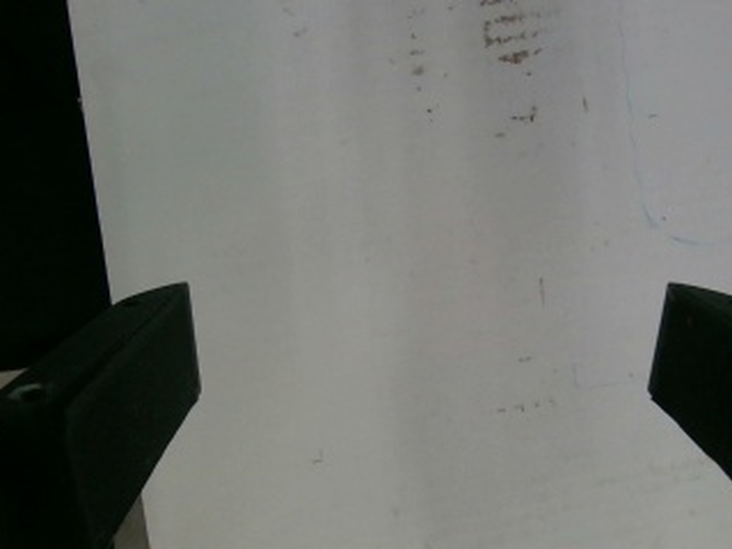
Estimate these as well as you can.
For this image, determine the depth of pixel [5, 28]. Tell me briefly.
I'd say 397 millimeters.
How far away does pixel [387, 261] sit from the point where this was shot? Tell me briefly.
277 millimeters, roughly.
What's the distance from my viewpoint to pixel [261, 325]? Tell me briefly.
278 millimeters, roughly.
Determine whether pixel [200, 515] is positioned at a distance of less than 580 millimeters from the camera.
yes
What is the depth value of pixel [296, 353]? Tell me briefly.
Roughly 279 millimeters.
Work out how far pixel [261, 325] is from pixel [387, 261]. Tell me briefly.
They're about 79 millimeters apart.
Find the depth of pixel [561, 133]. Tell me briefly.
275 millimeters or so.
